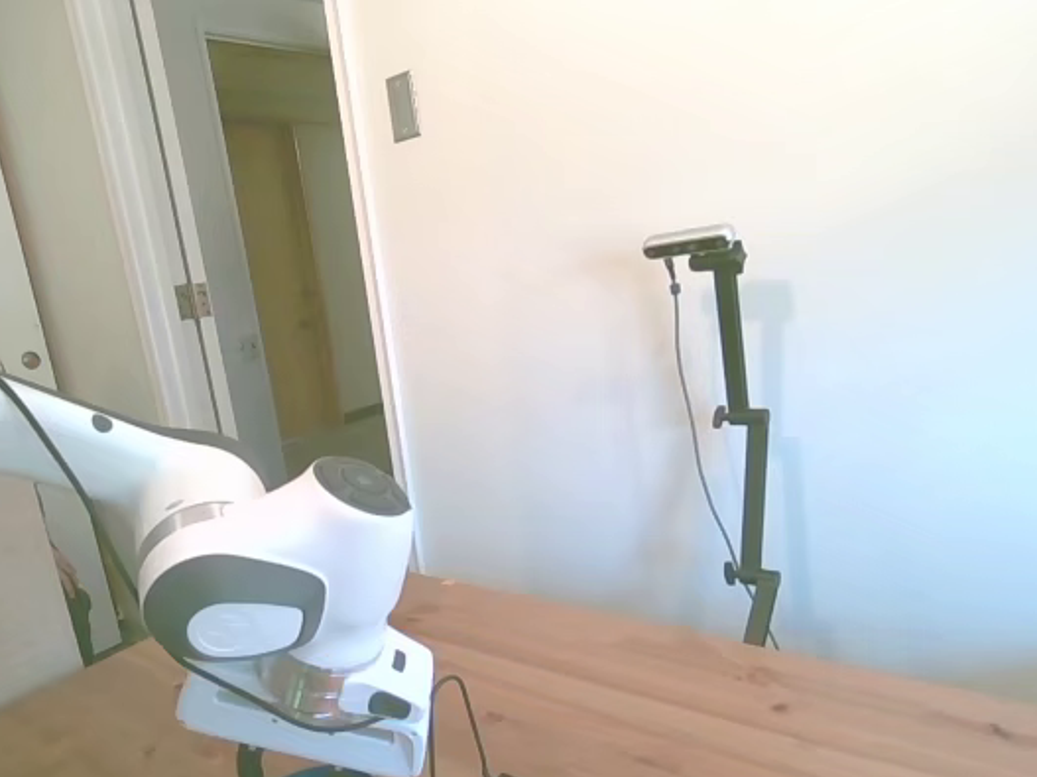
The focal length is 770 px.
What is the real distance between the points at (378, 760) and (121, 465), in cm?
29.6
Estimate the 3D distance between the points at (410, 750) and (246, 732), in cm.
12.8
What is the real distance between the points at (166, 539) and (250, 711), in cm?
18.7
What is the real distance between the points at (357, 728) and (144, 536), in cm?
22.4
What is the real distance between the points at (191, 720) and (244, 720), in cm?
4.3
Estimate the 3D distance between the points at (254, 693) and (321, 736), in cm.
6.2
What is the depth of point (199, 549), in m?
0.458
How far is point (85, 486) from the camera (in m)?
0.522
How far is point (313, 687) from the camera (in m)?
0.541
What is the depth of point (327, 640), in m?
0.524
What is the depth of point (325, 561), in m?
0.488
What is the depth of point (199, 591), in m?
0.451
